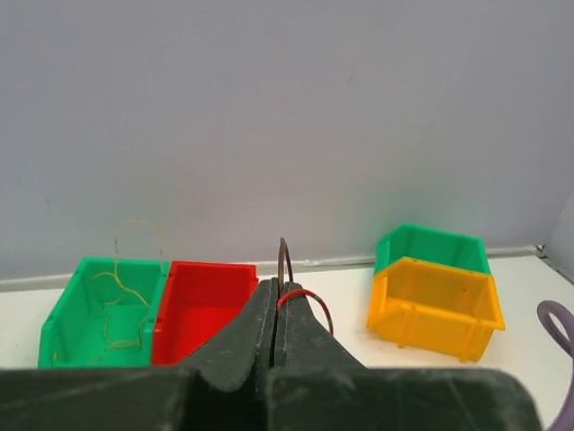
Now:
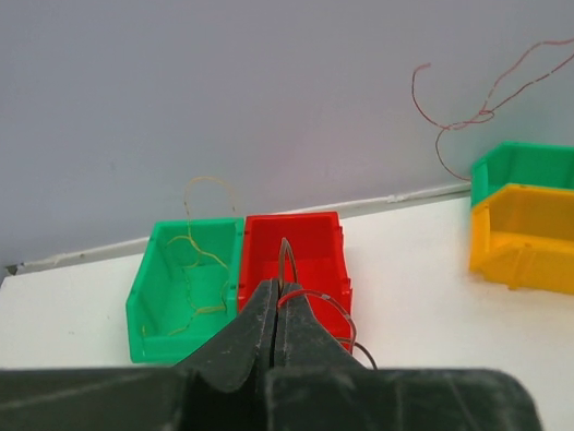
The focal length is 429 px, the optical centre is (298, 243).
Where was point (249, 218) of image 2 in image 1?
[174, 262]
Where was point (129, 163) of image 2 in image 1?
[65, 199]
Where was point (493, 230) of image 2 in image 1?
[389, 296]
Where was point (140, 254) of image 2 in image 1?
[58, 289]
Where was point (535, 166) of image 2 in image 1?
[428, 247]
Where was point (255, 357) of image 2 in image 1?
on the gripper
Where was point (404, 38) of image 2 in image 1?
[326, 128]
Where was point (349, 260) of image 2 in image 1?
hidden
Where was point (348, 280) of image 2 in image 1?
hidden
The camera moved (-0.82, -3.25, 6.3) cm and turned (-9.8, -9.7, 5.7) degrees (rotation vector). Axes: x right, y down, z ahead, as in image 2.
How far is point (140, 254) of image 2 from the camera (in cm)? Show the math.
Match in image 1: (58, 289)
Lens distortion: small
Without the rotation = (58, 289) rotated by (9.8, 9.7, -5.7) degrees = (149, 233)
Disparity in y = 233 - 254 = -21 px
Pixels from centre = 233 - 243 = -10 px
Depth = (focal length * move down - pixels from centre * move ahead) / disparity = (429 * (-3.25) - (-10) * 6.3) / (-21) = (-1394.25 - (-63)) / (-21) = -1331.25 / (-21) = 63.4 cm
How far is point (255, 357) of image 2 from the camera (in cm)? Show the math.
Match in image 1: it moves with the camera, so can't triangulate
Depth by eye ≈ 8.3 cm
